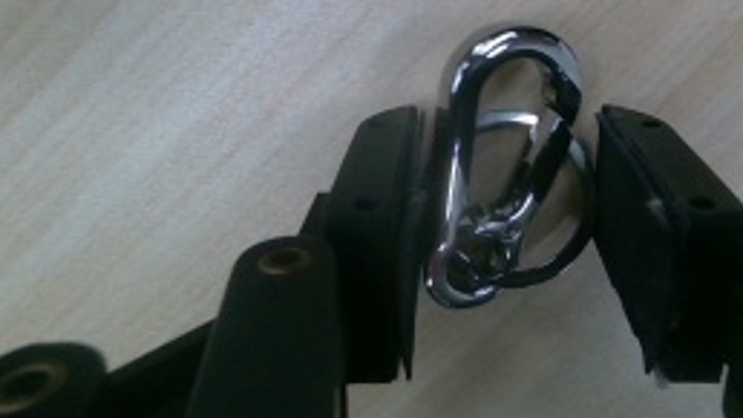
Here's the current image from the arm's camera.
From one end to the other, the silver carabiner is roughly 3.8 cm.
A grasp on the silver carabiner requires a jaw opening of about 2.4 cm.
